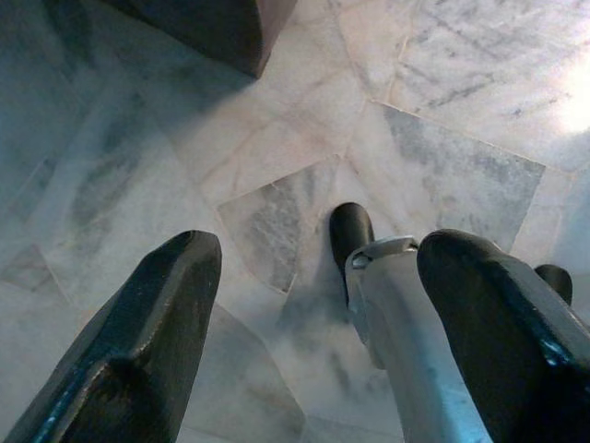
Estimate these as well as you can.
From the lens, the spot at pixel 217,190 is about 65.5 cm away.
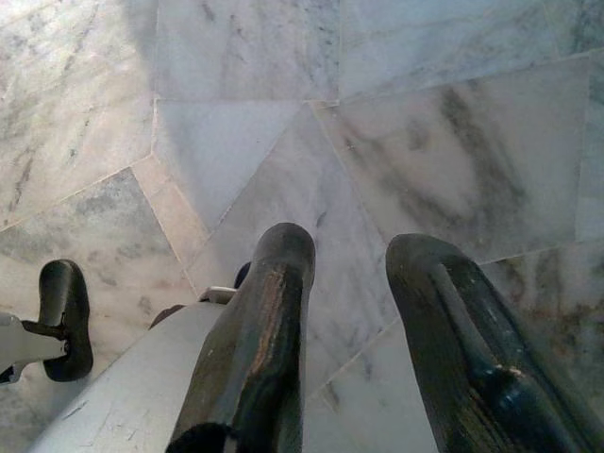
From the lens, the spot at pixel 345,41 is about 65.2 cm away.
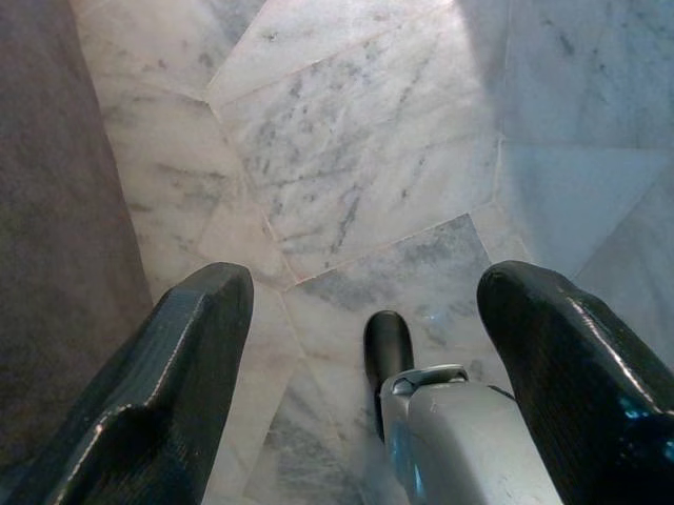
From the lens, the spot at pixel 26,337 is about 31.9 cm away.
